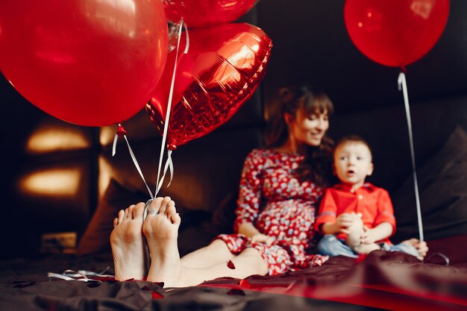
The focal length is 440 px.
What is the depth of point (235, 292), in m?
0.66
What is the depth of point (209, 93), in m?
1.04
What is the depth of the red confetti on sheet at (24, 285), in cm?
79.7
